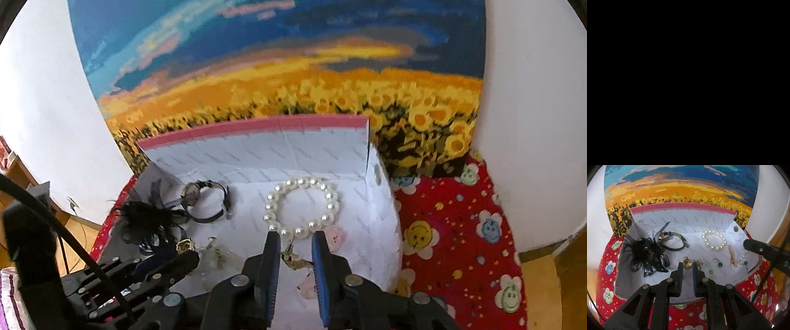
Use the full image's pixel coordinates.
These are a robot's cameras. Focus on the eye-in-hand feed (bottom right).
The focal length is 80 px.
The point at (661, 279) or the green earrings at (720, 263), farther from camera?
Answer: The green earrings at (720, 263)
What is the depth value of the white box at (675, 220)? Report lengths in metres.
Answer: About 0.179m
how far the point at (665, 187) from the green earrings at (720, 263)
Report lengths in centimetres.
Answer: About 20.2cm
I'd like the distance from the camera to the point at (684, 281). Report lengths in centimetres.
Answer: About 12.7cm
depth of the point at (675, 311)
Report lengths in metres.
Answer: About 0.091m
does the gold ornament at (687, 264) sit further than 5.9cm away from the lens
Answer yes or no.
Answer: Yes
